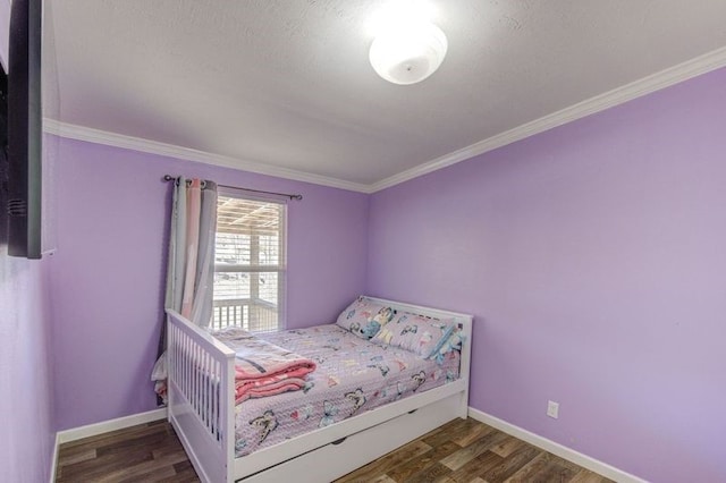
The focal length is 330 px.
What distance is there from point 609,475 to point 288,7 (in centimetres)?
292

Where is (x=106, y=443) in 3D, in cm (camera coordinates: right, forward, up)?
(-175, 227, -138)

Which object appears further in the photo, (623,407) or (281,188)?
(281,188)

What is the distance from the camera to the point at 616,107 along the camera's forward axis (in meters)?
1.98

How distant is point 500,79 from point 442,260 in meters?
1.60

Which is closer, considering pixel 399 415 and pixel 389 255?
pixel 399 415

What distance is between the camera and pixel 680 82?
5.71 feet

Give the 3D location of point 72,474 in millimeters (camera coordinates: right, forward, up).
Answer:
(-1703, 1952, -1364)

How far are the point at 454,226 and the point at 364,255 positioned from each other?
130 centimetres

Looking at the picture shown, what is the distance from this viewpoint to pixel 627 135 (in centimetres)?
194

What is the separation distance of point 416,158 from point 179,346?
7.90 ft

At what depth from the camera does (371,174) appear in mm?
3473

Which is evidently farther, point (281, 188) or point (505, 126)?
point (281, 188)

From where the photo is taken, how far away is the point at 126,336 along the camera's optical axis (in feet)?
8.20

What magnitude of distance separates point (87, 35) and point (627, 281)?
296cm

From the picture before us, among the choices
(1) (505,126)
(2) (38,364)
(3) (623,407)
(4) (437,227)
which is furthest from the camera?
(4) (437,227)

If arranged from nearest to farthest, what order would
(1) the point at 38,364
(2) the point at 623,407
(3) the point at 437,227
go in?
(1) the point at 38,364, (2) the point at 623,407, (3) the point at 437,227

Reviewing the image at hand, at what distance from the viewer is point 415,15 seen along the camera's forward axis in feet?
4.29

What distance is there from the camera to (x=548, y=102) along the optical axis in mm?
2027

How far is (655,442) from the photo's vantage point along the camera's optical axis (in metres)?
1.80

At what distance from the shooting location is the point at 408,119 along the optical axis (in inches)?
87.8

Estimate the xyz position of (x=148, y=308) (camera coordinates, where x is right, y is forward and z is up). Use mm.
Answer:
(-1665, 2584, -523)

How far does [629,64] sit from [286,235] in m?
2.80
